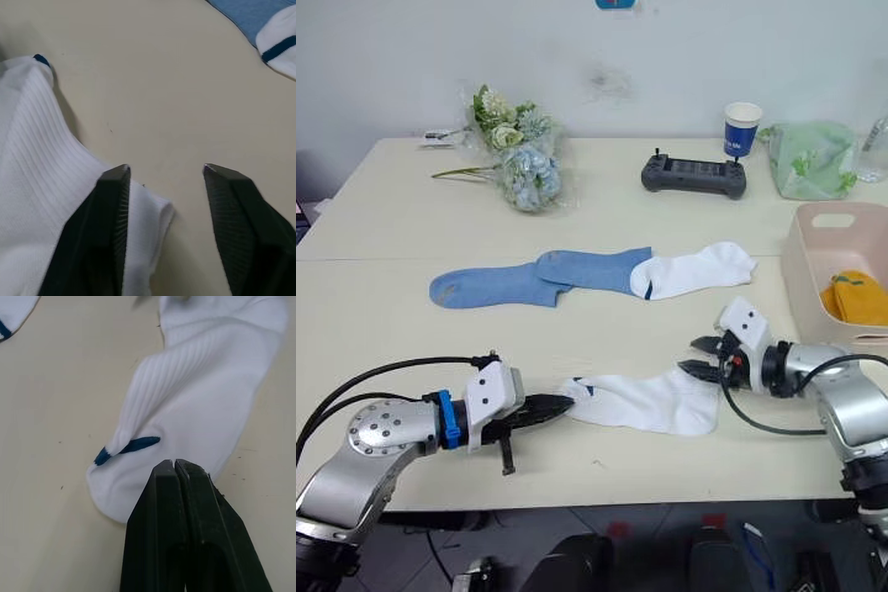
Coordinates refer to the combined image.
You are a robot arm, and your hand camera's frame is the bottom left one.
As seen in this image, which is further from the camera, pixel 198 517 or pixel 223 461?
pixel 223 461

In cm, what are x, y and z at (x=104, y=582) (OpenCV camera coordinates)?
(-1.7, 5.4, 9.6)

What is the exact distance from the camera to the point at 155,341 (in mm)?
179

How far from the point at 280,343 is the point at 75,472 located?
0.503 feet

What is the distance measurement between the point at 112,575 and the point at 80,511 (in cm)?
3.2

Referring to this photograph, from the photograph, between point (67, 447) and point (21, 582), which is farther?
point (67, 447)

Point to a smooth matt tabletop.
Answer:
(36, 451)

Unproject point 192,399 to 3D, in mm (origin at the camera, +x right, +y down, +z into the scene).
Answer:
(24, -24, 132)

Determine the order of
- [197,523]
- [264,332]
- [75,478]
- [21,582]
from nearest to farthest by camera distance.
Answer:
[197,523]
[21,582]
[75,478]
[264,332]

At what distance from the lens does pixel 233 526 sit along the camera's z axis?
0.206 ft

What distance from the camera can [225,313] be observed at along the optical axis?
0.18 meters

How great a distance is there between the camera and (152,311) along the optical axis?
8.01 inches

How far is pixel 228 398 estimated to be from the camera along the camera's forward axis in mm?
132

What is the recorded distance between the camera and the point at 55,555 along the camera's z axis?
0.10 meters

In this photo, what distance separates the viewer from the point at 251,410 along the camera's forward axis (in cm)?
13.1

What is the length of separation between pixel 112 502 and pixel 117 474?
0.043 ft

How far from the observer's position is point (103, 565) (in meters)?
0.10

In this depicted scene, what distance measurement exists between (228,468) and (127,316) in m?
0.16
